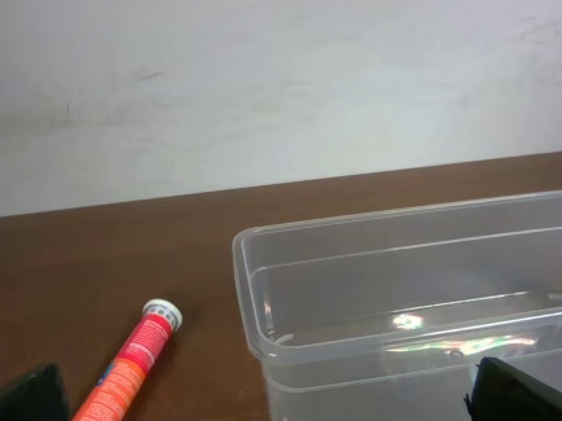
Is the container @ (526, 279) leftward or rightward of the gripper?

right

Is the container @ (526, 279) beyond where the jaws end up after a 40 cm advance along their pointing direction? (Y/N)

N

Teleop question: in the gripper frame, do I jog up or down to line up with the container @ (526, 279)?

down

